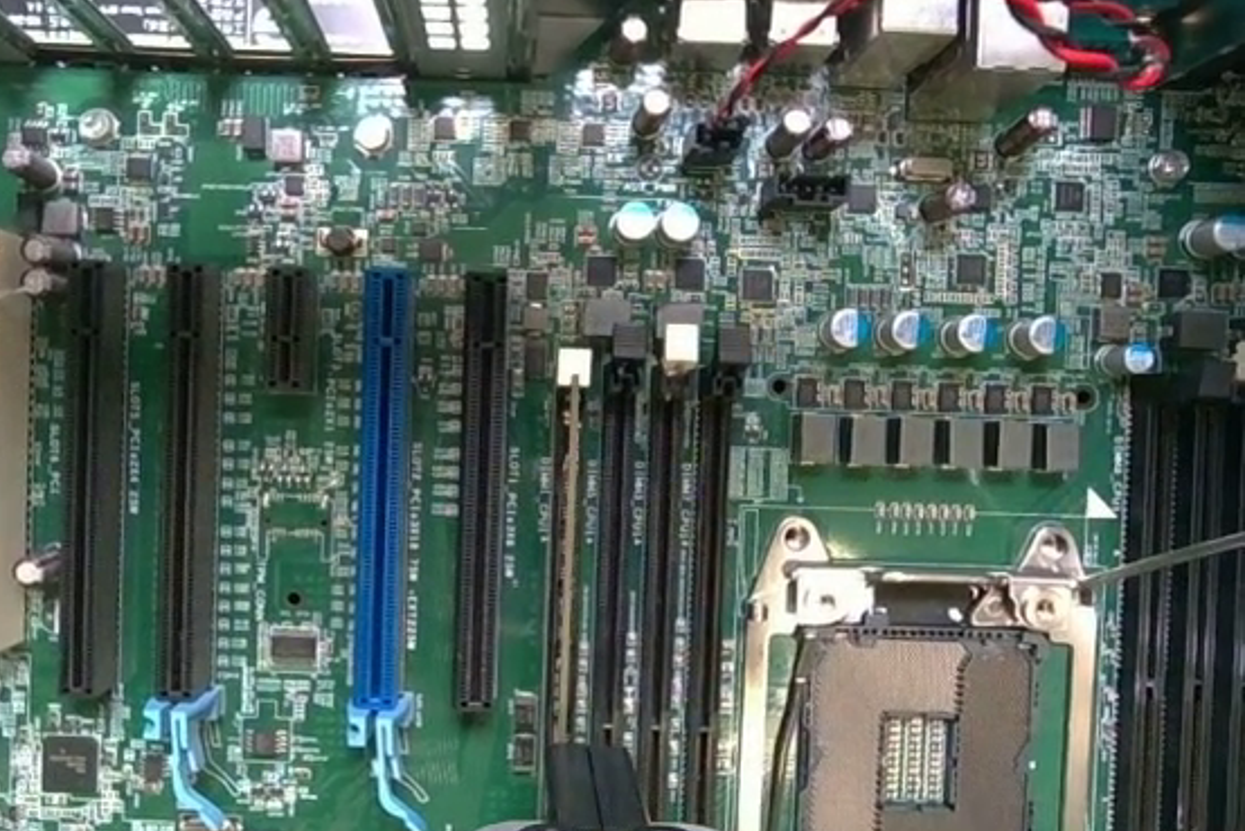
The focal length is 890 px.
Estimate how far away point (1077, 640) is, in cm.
19.1
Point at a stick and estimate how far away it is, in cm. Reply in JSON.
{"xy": [570, 541], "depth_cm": 18.7}
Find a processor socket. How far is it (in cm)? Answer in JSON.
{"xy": [924, 728], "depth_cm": 19.2}
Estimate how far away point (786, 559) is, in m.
0.192
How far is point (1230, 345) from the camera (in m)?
0.190
